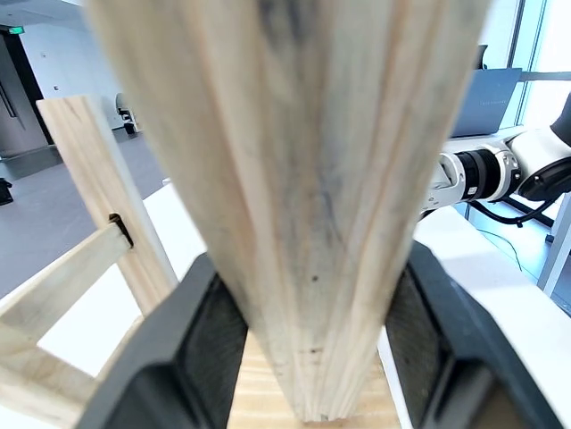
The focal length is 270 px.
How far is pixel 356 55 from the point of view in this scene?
0.124 feet

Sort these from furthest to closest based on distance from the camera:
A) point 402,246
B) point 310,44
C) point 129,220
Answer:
point 129,220
point 402,246
point 310,44

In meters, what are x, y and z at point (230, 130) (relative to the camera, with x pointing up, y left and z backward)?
(0.016, 0.012, -0.044)

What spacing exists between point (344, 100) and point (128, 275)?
239mm

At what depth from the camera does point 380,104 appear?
4.2 centimetres

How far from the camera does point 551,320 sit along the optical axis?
268mm

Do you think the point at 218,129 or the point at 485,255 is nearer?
the point at 218,129

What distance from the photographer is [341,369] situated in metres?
0.093

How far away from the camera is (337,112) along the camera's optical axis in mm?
42

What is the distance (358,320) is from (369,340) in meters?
0.016

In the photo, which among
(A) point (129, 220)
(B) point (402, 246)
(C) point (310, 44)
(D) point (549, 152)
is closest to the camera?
(C) point (310, 44)

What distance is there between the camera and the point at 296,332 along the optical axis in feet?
0.252

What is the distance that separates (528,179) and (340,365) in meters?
0.310

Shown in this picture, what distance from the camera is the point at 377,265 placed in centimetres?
6.3

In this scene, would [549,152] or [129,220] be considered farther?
[549,152]

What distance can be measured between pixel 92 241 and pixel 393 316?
0.191 metres

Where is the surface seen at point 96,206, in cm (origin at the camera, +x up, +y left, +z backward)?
(1.5, 14.4, -19.1)

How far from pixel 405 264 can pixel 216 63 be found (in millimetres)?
58

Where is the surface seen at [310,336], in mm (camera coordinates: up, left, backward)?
(-31, -3, -78)

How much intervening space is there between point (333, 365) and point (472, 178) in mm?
290

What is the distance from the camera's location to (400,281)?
2.76 inches

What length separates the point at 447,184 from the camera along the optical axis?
29.3 cm

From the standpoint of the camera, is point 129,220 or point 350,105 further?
point 129,220
